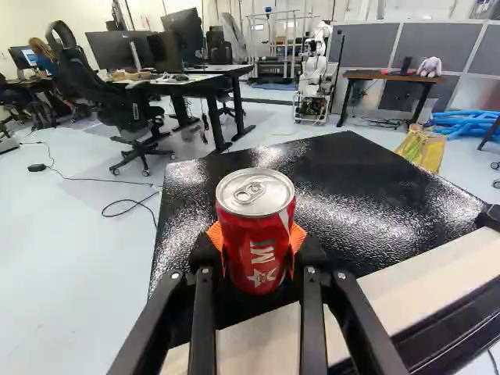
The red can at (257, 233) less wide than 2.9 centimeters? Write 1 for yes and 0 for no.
0

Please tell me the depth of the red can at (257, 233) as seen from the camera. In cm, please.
Roughly 12.1 centimeters from the viewpoint.

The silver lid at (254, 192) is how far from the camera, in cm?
I'd say 12.9 centimeters.

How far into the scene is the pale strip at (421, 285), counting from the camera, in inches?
Approximately 7.1 inches.

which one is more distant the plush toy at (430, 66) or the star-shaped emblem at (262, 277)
The plush toy lies farther out.

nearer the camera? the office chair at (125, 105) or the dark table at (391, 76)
The closer one is the office chair.

